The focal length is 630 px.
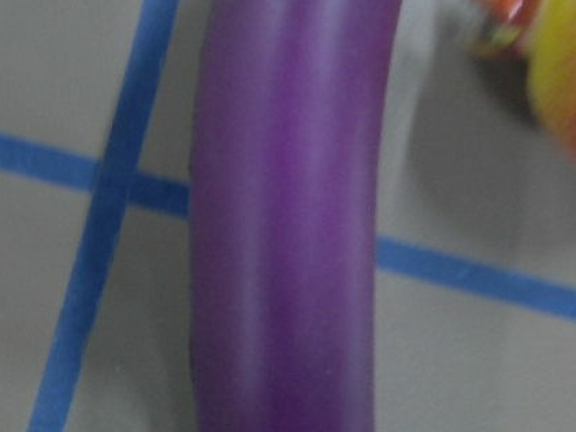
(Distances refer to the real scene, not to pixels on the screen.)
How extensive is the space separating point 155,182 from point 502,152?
10.0 cm

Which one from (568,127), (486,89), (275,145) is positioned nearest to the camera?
(275,145)

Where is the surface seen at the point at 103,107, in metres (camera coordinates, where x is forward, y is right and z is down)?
(0.168, -0.050, -0.030)

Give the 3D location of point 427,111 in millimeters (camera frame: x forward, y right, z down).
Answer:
(183, 40, -30)

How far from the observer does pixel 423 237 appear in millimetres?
185

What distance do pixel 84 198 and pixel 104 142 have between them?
16 mm

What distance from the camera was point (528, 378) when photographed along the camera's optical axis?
0.629 feet

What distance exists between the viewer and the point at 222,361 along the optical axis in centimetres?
14.1

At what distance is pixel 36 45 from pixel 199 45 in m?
0.044

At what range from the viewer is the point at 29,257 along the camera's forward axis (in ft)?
0.549

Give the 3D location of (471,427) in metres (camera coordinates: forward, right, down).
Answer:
(0.190, 0.052, 0.060)

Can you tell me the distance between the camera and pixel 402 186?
183 mm

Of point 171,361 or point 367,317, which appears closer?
point 367,317

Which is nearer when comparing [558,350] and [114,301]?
[114,301]

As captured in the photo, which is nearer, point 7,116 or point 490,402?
point 7,116

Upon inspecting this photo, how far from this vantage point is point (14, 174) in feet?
0.543

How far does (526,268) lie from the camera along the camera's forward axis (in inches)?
7.48

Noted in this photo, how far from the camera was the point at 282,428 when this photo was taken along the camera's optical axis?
138mm

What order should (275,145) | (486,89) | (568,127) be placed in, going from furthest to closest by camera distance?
(486,89) > (568,127) > (275,145)

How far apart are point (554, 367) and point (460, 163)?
6.5 centimetres

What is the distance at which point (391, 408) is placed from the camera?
0.186 m

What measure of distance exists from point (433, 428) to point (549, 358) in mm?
40

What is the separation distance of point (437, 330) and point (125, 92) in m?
0.110
